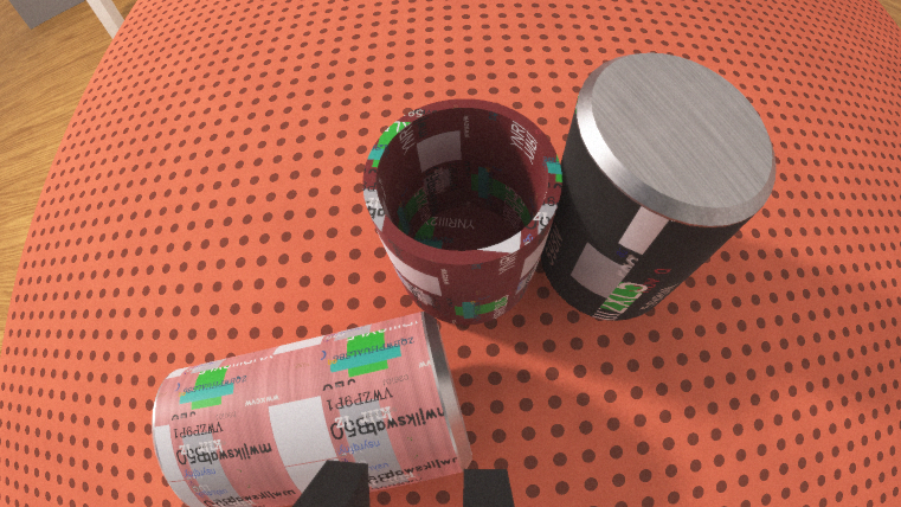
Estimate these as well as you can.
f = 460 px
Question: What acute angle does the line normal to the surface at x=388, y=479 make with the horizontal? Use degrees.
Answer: 26

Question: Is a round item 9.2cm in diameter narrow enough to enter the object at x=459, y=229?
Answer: no

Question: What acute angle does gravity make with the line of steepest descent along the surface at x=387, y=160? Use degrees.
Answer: 1

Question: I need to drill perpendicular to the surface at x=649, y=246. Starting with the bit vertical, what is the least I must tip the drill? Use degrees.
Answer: 90

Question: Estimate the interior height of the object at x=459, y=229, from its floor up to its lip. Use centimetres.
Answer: 7.7

